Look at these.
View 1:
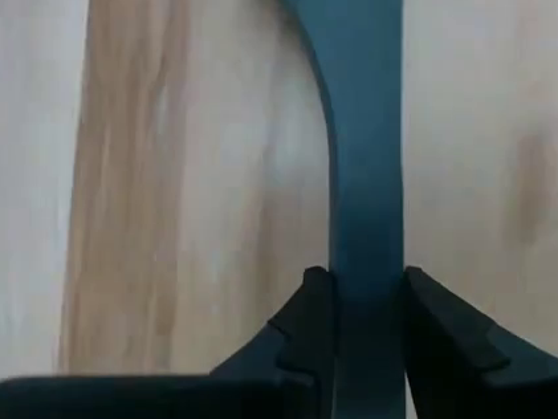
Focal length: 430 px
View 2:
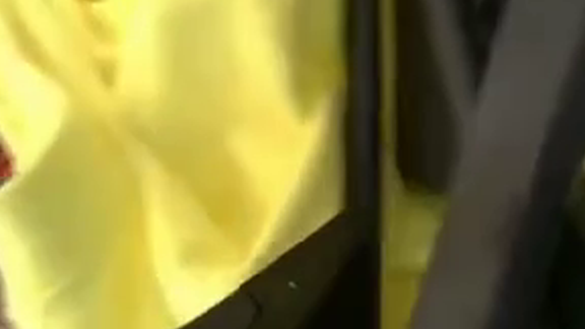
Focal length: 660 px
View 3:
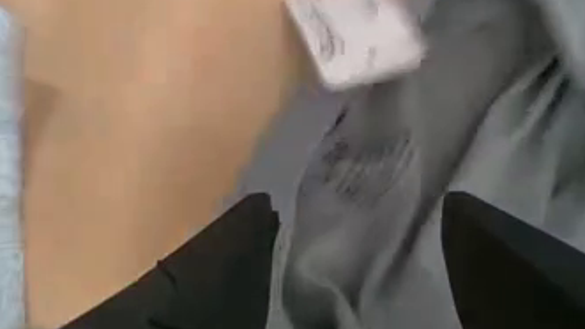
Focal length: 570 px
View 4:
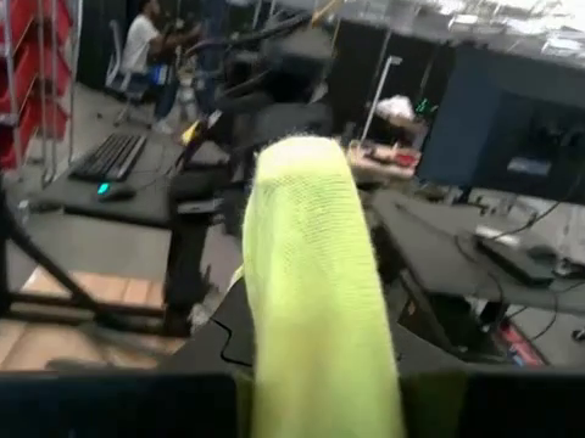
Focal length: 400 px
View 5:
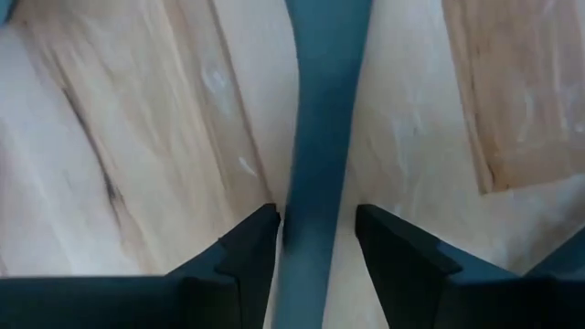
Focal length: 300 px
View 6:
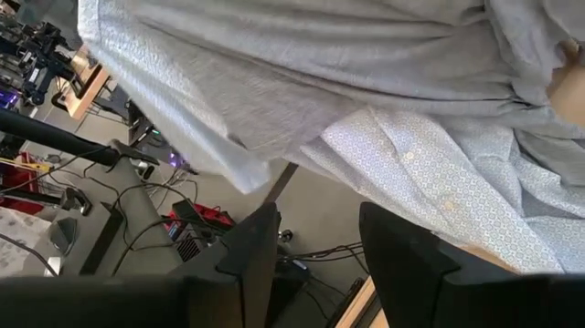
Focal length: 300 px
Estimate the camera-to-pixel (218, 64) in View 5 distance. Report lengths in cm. 8.8 cm
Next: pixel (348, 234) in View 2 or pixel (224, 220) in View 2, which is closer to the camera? pixel (348, 234) in View 2
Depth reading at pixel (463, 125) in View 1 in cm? 13.4 cm
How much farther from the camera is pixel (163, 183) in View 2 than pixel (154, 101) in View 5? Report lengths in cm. 5.5 cm
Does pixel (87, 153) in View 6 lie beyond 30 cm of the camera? yes
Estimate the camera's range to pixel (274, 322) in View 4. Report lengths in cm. 6.9 cm
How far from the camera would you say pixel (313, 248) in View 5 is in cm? 10.5 cm
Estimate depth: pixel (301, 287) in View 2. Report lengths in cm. 7.5 cm
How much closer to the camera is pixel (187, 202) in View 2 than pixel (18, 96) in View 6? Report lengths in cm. 172.5 cm
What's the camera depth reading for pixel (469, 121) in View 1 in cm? 13.3 cm
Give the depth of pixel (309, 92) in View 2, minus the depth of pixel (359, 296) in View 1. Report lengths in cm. 3.7 cm
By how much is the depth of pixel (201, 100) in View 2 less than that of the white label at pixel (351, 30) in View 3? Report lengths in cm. 4.7 cm
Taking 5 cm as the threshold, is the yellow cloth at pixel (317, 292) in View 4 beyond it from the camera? yes
